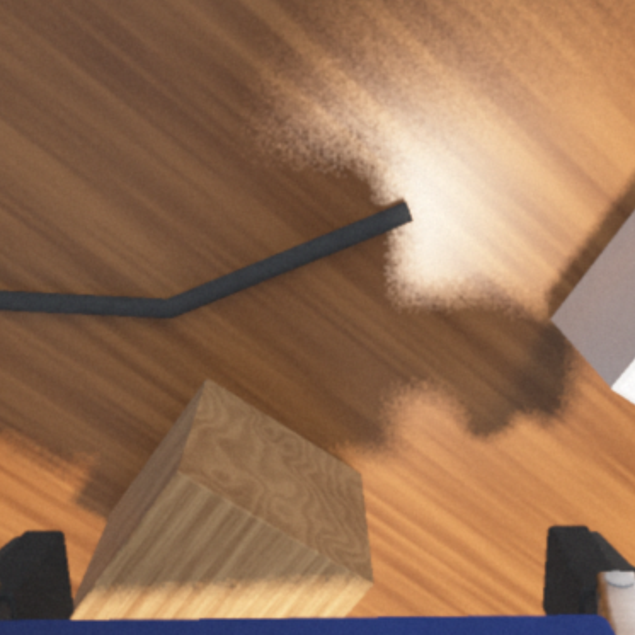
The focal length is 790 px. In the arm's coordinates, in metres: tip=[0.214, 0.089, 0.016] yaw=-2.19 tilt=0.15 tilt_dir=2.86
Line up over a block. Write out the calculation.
Block: at (232, 525)
Where the gripper would land: (308, 434)
Offset right in the picture ≈ -0.015 m
Offset up in the picture ≈ 0.004 m
Picture right, in the arm's axes = (cos(yaw), sin(yaw)) = (cos(-2.19), sin(-2.19)) = (-0.580, -0.814)
Picture up, in the arm's axes = (-sin(yaw), cos(yaw)) = (0.814, -0.580)
Move = offset right · picture right + offset up · picture up = -0.015 · (-0.580, -0.814) + 0.004 · (0.814, -0.580) = (0.012, 0.010) m
New position = tip + move = (0.214, 0.089) + (0.012, 0.010) = (0.226, 0.099) m
Length of the move = √(0.012² + 0.010²) = 0.016 m
Lined up before moving (within 0.02 m)? 0.016 < 0.02, so yes
